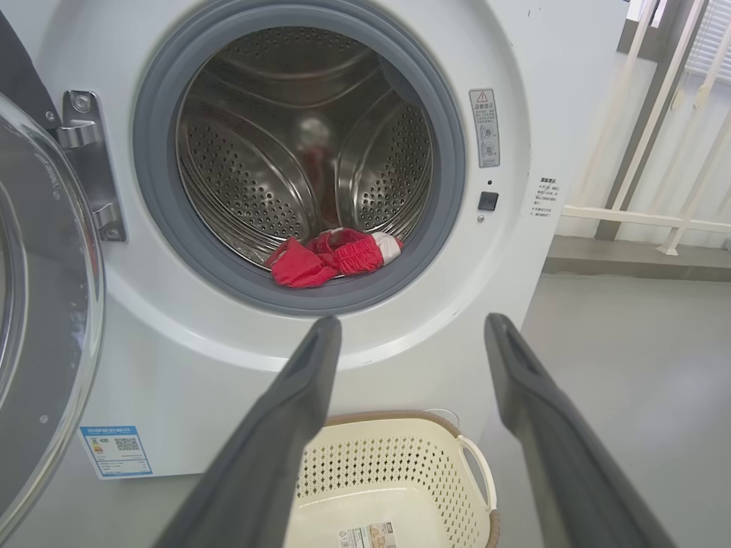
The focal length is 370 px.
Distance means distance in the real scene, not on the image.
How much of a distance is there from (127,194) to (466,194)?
0.343 m

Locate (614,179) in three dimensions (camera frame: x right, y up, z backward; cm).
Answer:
(99.4, 38.0, -136.7)

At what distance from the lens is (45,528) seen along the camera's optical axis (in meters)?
0.508

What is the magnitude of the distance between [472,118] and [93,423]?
0.572 meters

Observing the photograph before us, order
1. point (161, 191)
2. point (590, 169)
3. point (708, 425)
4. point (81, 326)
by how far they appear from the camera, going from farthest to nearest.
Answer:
1. point (590, 169)
2. point (708, 425)
3. point (161, 191)
4. point (81, 326)

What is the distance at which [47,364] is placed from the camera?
26.8 centimetres

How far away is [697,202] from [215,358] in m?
1.809

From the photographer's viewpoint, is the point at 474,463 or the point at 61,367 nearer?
the point at 61,367

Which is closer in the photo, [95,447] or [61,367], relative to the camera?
[61,367]

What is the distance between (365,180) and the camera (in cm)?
70.5

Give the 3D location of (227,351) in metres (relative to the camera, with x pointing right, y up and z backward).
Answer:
(-0.164, -0.093, -0.469)

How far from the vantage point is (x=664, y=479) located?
59.7 centimetres

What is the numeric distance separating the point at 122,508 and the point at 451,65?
2.266 ft

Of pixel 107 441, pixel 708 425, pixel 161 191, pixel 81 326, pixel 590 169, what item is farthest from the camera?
pixel 590 169

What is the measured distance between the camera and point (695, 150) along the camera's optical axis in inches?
49.42

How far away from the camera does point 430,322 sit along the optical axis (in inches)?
19.18

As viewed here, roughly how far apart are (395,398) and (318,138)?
476 mm

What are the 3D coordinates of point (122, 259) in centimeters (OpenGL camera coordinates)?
(-24.7, 1.5, -40.4)

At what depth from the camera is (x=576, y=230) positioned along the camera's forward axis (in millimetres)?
1493

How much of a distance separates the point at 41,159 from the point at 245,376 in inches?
12.86

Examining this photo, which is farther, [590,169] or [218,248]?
[590,169]

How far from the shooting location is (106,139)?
0.342 m

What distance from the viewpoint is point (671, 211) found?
140.0cm
